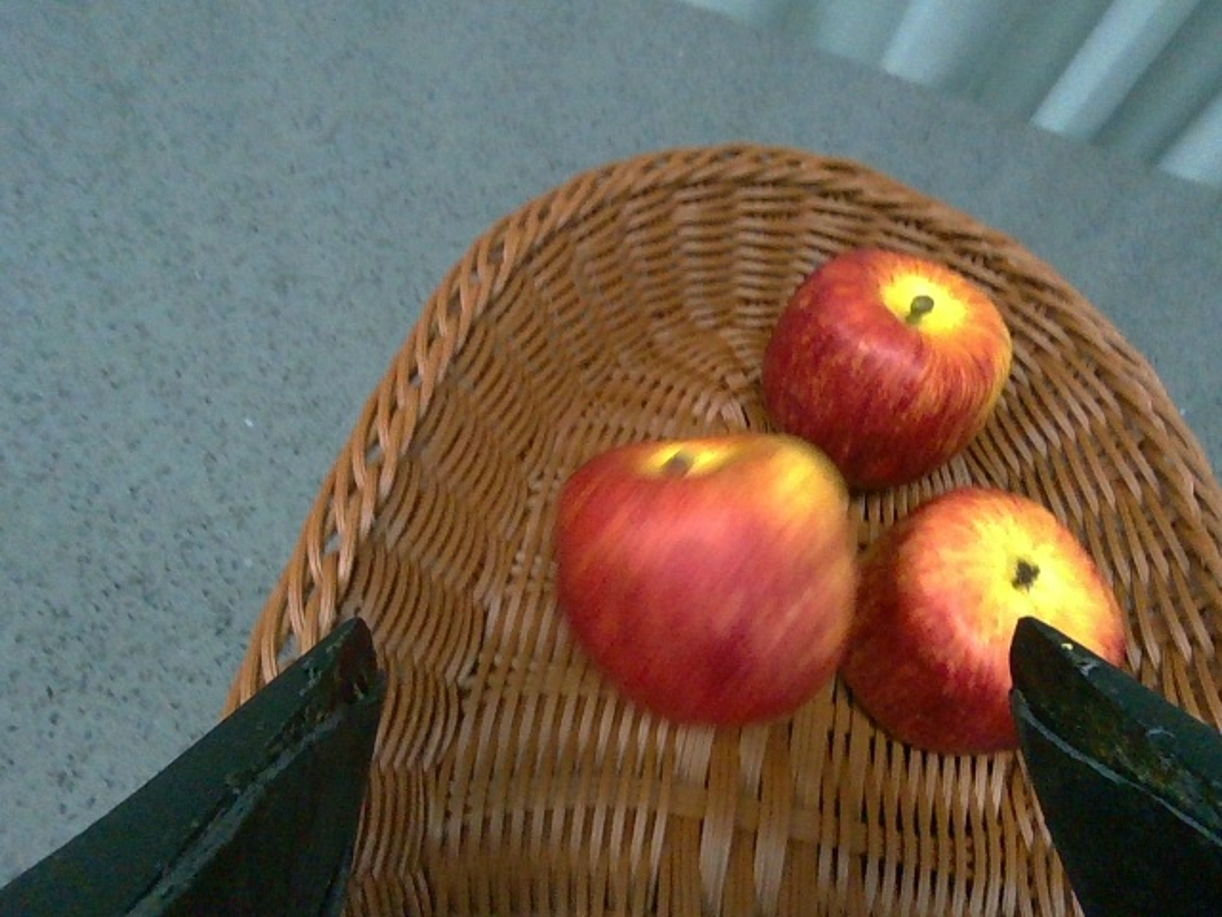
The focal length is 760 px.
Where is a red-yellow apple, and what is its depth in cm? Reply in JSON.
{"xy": [978, 558], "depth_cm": 19.1}
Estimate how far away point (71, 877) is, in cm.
6.0
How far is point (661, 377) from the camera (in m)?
0.283
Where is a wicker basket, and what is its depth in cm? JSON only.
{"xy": [604, 319], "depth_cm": 27.3}
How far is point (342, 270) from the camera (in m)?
0.298
